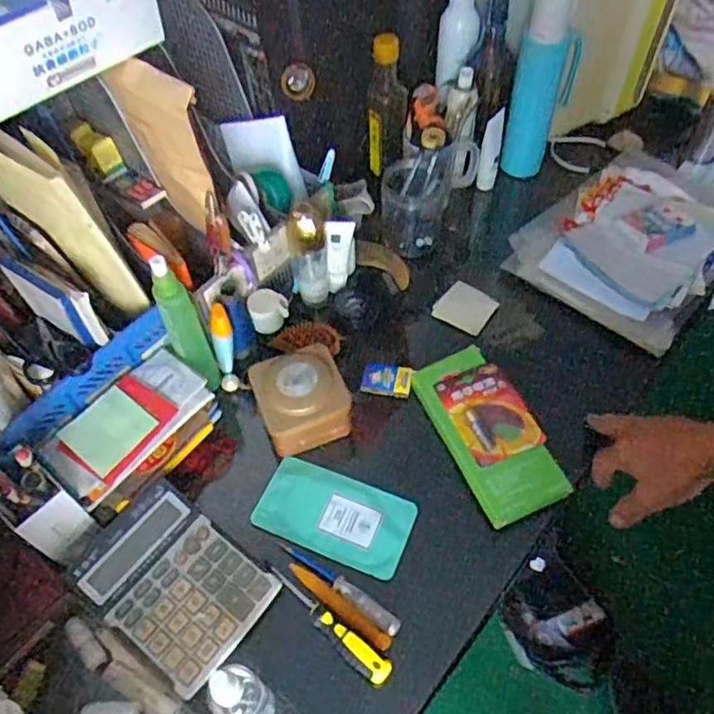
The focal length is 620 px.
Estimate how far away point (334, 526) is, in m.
0.661
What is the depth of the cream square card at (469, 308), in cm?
82.7
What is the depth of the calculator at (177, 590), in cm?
60.6
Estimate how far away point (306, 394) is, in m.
0.669
